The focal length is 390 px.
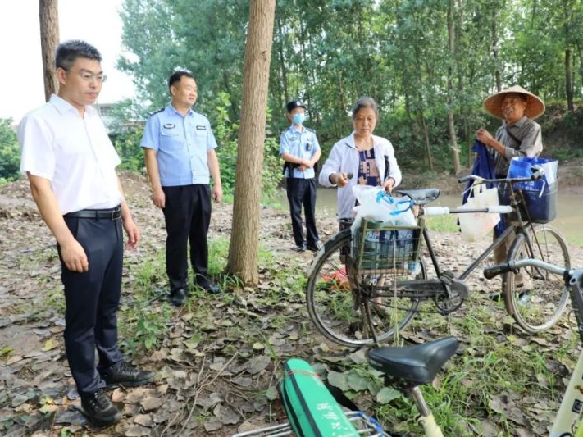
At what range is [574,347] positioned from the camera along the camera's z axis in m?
2.83

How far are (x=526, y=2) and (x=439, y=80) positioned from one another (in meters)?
5.61

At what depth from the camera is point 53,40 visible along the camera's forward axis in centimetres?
449

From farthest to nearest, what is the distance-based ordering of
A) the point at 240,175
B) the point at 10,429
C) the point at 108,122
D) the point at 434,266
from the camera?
the point at 108,122, the point at 240,175, the point at 434,266, the point at 10,429

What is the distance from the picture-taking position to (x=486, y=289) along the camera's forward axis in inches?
150

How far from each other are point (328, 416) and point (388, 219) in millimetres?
1337

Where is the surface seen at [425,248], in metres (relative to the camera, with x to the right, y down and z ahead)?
(1.03, 0.23, 2.96)

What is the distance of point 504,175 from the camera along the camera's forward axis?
11.5ft

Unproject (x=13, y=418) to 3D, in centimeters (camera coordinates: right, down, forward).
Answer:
(-162, 116, 233)

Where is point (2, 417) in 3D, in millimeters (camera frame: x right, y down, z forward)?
(-1686, 1166, 2344)

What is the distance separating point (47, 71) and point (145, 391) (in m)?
3.78

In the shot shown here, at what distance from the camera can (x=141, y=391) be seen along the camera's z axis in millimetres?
2533

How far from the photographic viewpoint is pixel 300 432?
140 centimetres

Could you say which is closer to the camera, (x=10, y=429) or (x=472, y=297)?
(x=10, y=429)

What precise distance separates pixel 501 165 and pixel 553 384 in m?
1.90

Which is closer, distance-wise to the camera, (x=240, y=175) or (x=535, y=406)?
(x=535, y=406)

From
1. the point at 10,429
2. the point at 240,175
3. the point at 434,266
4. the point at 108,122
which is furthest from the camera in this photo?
the point at 108,122

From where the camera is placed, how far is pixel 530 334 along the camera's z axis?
3019 mm

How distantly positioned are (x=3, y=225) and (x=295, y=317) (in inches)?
257

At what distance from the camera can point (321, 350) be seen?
2854 mm

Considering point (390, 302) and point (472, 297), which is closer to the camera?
point (390, 302)

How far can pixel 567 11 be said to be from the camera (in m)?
15.4

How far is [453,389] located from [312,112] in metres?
21.9
